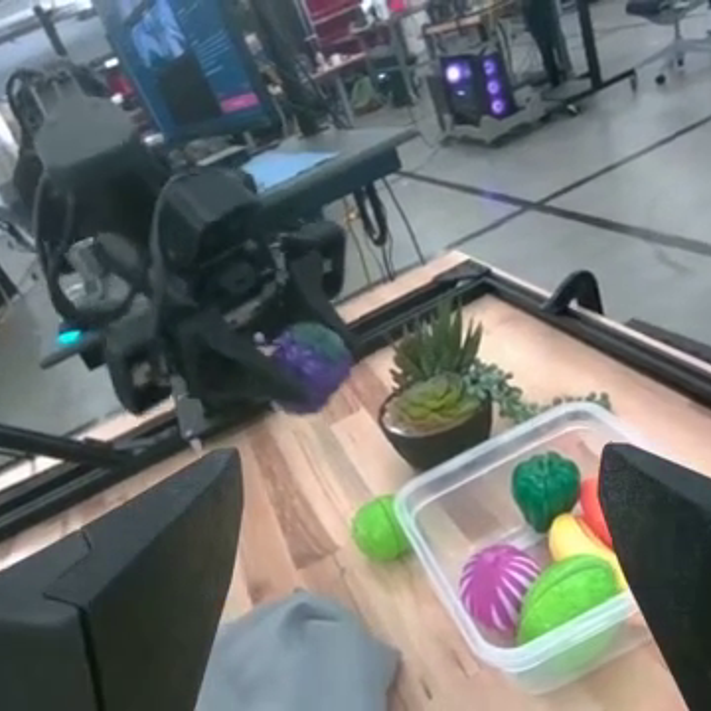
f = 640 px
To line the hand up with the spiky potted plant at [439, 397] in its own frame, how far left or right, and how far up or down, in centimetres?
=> Right 5.3 centimetres, then down 16.3 centimetres.
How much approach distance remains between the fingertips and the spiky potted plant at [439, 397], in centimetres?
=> Approximately 39.5 centimetres.
